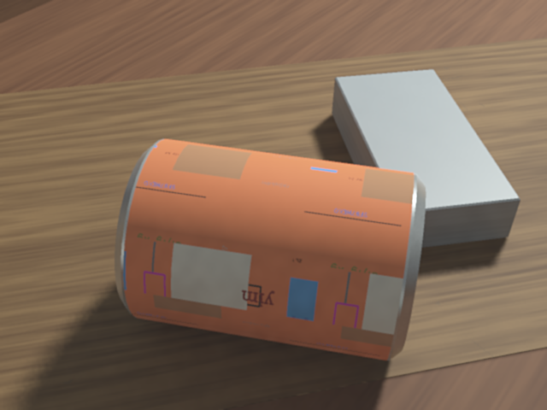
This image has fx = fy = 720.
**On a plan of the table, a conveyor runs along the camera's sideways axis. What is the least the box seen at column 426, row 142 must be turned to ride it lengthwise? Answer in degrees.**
79°

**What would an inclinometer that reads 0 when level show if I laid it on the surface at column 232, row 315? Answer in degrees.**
88°

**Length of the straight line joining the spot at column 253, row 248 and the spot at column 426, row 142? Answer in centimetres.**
14.7 centimeters

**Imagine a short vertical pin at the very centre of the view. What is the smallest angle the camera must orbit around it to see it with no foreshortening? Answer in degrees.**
42°

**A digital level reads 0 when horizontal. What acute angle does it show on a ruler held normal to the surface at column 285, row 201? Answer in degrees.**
70°

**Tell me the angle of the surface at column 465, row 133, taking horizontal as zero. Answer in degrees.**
0°

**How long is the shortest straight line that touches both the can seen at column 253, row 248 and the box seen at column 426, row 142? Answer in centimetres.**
0.9 centimeters

